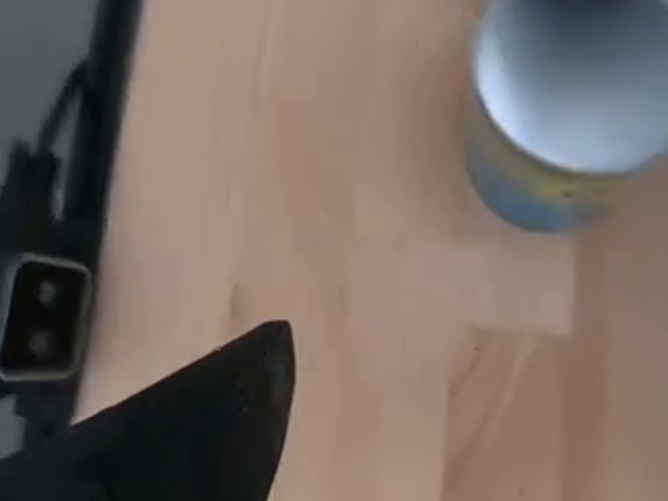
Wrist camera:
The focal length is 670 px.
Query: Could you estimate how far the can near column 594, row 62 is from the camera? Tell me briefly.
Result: Approximately 15.7 centimeters.
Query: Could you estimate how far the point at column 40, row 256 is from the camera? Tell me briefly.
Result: Approximately 25.6 centimeters.
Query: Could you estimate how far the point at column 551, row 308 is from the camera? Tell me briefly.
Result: Approximately 25.3 centimeters.
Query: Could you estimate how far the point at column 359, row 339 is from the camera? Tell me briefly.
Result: Approximately 26.5 centimeters.
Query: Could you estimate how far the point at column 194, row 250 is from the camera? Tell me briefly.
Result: Approximately 28.0 centimeters.
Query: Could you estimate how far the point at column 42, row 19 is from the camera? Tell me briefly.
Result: Approximately 30.6 centimeters.
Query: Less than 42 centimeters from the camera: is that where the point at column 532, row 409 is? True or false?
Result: true
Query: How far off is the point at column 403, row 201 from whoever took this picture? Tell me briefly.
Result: Depth: 26.8 centimeters.
